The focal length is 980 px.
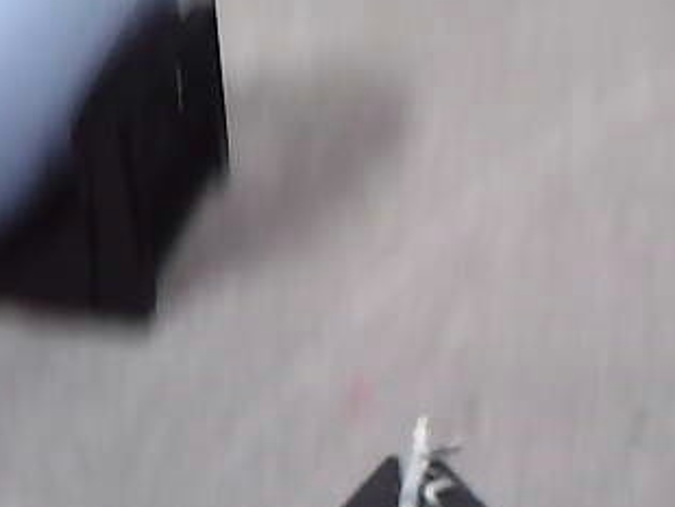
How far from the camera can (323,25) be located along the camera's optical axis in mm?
579

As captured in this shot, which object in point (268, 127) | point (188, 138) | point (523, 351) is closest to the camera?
point (523, 351)

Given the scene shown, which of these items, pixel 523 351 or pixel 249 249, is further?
pixel 249 249

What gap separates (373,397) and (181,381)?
2.44 inches

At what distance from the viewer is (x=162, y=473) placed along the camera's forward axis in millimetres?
287

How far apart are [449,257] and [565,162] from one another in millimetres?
99

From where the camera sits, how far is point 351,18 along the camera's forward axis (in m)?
0.590

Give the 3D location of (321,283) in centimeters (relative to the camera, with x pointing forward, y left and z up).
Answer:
(36.6, 0.6, -1.1)

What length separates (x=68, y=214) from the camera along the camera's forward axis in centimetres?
33.0

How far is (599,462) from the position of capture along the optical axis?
289mm

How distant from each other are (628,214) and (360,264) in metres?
0.119

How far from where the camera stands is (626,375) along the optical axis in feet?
1.055

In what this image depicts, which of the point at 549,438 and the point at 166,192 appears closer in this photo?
the point at 549,438

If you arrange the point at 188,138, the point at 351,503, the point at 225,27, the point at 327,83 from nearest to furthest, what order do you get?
the point at 351,503, the point at 188,138, the point at 327,83, the point at 225,27

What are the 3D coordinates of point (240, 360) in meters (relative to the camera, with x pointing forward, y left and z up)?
(0.330, 0.032, -0.036)

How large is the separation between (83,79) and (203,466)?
0.115m

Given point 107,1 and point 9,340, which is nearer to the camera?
point 107,1

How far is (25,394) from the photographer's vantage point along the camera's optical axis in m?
0.316

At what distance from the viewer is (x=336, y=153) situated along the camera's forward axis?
45.0 cm

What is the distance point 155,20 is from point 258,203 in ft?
0.376

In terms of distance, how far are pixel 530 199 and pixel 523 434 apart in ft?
0.478

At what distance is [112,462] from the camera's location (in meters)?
0.292

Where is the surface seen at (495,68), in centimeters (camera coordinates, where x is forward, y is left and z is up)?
(53.3, -8.6, 10.1)
